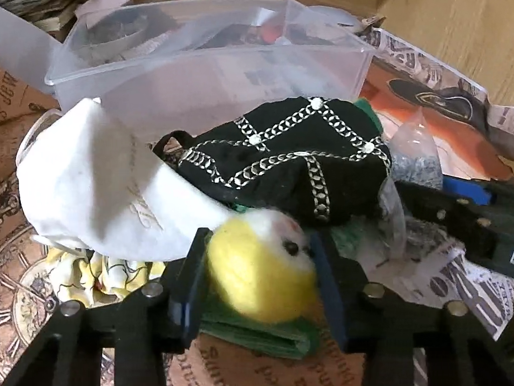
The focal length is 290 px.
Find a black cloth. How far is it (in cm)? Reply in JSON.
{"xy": [314, 160], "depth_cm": 14.2}
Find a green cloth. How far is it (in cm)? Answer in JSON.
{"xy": [296, 339], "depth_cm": 10.8}
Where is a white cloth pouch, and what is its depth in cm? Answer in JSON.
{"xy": [92, 187], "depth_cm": 9.9}
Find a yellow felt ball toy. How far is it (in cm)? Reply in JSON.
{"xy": [262, 269], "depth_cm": 9.0}
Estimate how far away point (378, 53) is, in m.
0.425
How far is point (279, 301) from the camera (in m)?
0.088
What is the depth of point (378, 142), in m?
0.166
